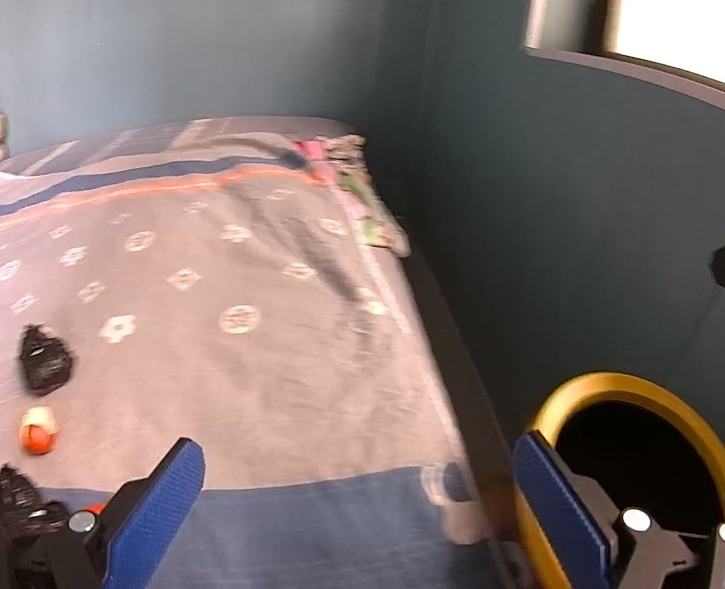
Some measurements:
Operator: Tell me if the surface at [492, 506] is farther away than the bed at [245, 343].
Robot: nope
Operator: How much distance separates the camera from the surface at [669, 430]? Tell me briefly.
Robot: It's roughly 299 millimeters from the lens.
Operator: farther from camera: the surface at [153, 258] or the surface at [69, 388]? Tell me briefly.
Robot: The surface at [153, 258].
Operator: Taking depth into account, what's the distance between the bed at [245, 343] and the surface at [669, 430]? Tell me briefly.
Robot: Around 478 millimeters.
Operator: How far into the scene is the surface at [501, 404], counting from the camera? Tell me briefly.
Robot: It's roughly 916 millimeters from the lens.
Operator: Need depth of the surface at [188, 530] from the camera. Tell me briefly.
Robot: The camera is 231 millimeters from the surface at [188, 530].
Operator: What's the distance between the surface at [501, 404] and the surface at [69, 388]? Tell me briefly.
Robot: roughly 914 millimeters
